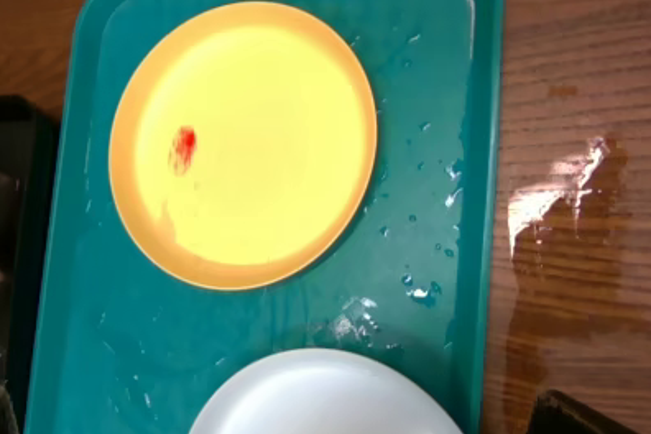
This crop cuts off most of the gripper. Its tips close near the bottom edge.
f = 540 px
Input: The plate seen at x=242, y=142: still ahead of the fingertips after they advance 0.5 m in the direction they face? (yes/no)
Output: no
Input: Tell me the gap between the fingertips and the tray seen at x=147, y=337. Give it in metres.
Output: around 0.292 m
Input: Which way, and how far, should the hand shift sideways to be centered on the plate seen at x=242, y=142? Give it in metres.
Output: left by 0.019 m
